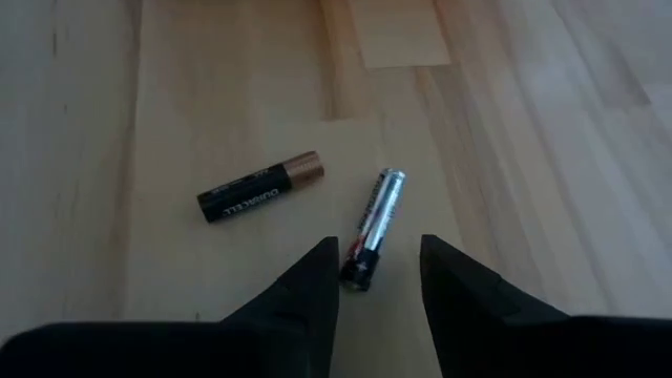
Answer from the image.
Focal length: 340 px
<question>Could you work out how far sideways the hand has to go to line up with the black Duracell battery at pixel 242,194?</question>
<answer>Left by 4.2 centimetres.</answer>
